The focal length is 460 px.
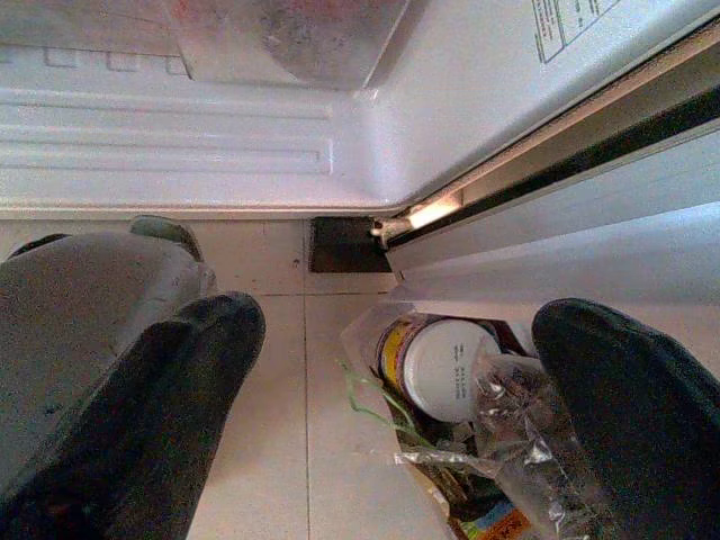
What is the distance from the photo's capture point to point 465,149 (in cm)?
26.5

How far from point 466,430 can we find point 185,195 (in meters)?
0.31

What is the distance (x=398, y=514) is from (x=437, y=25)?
0.55 metres

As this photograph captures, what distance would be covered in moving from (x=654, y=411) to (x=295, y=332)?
51.2cm

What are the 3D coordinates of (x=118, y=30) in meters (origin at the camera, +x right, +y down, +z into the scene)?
(-0.192, -0.186, 0.360)

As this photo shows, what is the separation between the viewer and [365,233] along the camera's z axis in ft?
1.69

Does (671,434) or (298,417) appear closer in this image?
(671,434)

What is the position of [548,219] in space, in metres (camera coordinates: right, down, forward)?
(0.083, -0.020, 0.201)

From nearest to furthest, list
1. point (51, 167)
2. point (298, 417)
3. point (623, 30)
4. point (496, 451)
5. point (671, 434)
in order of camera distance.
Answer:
point (671, 434) < point (623, 30) < point (496, 451) < point (51, 167) < point (298, 417)

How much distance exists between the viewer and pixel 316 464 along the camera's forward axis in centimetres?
56.0

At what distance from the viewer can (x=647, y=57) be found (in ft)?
0.46

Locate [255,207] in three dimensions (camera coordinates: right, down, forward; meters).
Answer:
(-0.100, -0.055, 0.434)

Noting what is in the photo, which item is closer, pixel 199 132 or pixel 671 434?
pixel 671 434

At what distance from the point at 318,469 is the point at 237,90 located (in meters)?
0.44

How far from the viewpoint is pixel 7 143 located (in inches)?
14.87

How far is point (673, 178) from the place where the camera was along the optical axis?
0.437ft

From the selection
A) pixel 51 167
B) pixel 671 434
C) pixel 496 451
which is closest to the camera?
pixel 671 434

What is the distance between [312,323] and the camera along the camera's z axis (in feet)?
1.86

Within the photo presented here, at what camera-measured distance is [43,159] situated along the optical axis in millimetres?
383

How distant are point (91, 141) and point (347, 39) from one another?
0.23m

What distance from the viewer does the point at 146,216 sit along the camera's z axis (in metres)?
0.27

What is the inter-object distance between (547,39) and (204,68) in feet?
1.07

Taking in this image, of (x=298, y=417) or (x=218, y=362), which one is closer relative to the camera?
(x=218, y=362)
